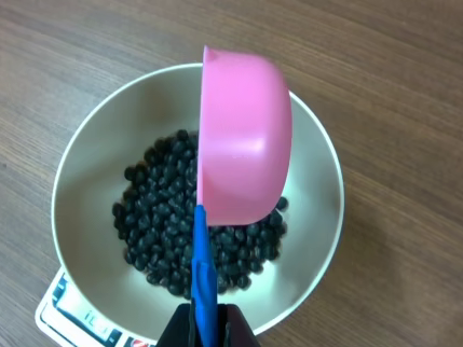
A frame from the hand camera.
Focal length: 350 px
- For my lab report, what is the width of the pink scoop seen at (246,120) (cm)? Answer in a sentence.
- It's about 3.2 centimeters across.
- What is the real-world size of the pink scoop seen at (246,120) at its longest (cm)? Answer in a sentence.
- It comes to about 6.5 centimeters.
